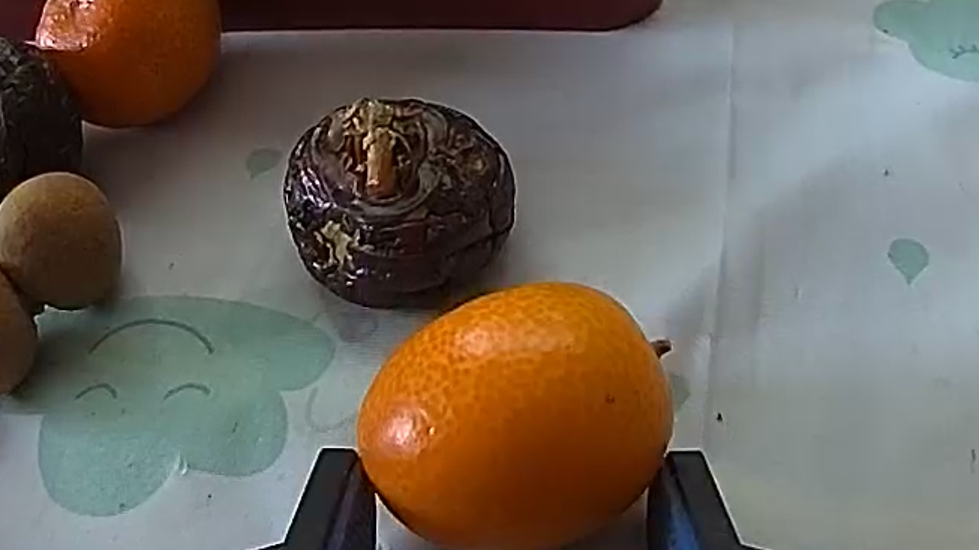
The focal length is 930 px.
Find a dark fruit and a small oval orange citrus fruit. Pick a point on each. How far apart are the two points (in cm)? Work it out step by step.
Dark fruit: pixel (392, 194), depth ≈ 14.2 cm
Small oval orange citrus fruit: pixel (516, 424), depth ≈ 10.5 cm
Offset in the image plane ≈ 3.4 cm
Depth offset = 14.2 - 10.5 = 3.7 cm
Distance = sqrt(offset in the image plane^2 + depth offset^2) = sqrt(3.4^2 + 3.7^2) = 5.0 cm
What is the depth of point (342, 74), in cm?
19.3
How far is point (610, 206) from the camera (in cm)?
16.4
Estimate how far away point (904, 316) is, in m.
0.144
